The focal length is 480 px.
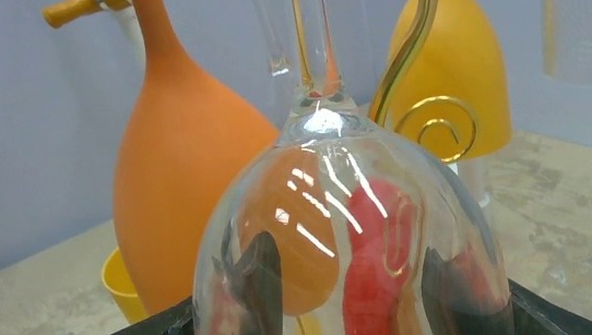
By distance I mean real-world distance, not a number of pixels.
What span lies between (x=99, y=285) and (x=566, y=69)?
0.547 metres

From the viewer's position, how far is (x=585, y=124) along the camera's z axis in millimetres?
571

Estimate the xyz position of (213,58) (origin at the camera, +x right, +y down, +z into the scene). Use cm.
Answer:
(-12.4, -17.0, 77.3)

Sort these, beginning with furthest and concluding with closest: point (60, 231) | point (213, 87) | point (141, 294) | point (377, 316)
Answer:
point (60, 231)
point (141, 294)
point (213, 87)
point (377, 316)

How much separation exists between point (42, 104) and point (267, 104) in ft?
1.061

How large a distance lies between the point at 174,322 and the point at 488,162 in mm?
587

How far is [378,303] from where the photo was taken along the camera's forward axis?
0.257 ft

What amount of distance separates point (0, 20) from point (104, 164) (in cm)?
21.6

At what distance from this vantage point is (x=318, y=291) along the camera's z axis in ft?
0.262

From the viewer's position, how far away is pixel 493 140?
290 millimetres

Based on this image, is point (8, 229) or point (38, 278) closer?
point (38, 278)

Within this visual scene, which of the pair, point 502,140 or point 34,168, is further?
point 34,168

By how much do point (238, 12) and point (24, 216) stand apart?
423mm

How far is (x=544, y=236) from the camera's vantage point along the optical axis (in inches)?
17.86

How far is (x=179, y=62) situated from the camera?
17.4 cm

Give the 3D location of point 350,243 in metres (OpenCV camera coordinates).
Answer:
(0.009, 0.013, 0.081)

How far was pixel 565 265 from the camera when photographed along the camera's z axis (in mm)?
412

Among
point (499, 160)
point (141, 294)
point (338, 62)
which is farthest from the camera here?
point (338, 62)

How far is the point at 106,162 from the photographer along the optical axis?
73.9cm

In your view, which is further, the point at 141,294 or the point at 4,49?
the point at 4,49

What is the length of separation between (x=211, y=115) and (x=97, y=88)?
1.945 feet

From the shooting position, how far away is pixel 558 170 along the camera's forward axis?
0.549 m

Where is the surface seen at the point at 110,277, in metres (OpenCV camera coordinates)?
(-0.108, 0.066, 0.299)
